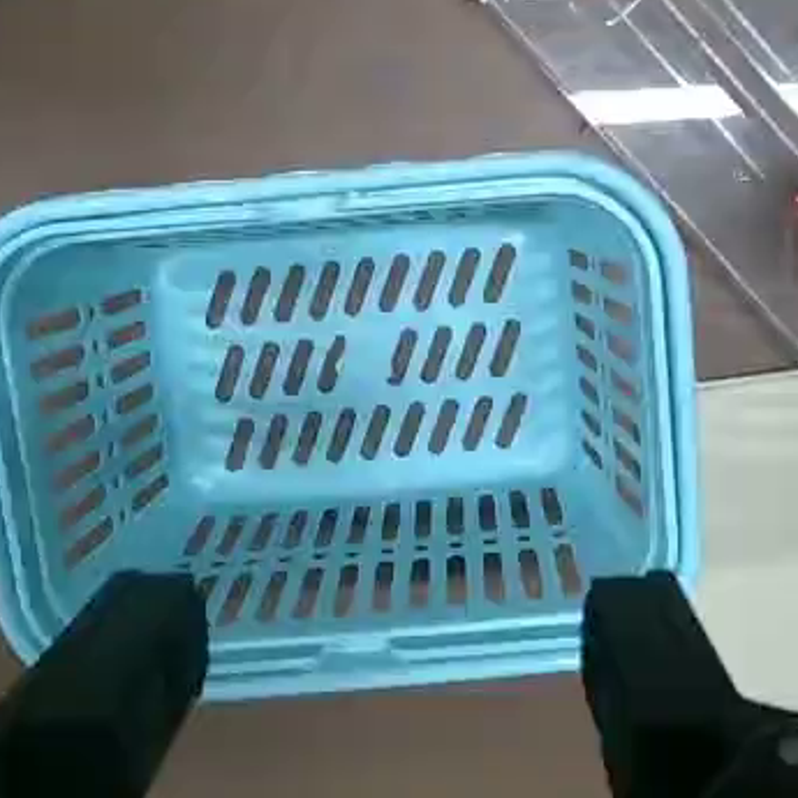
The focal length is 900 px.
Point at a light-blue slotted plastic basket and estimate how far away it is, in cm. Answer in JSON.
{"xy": [382, 401], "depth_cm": 56.9}
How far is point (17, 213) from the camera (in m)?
0.375
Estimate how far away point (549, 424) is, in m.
0.568
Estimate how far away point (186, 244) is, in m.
0.541
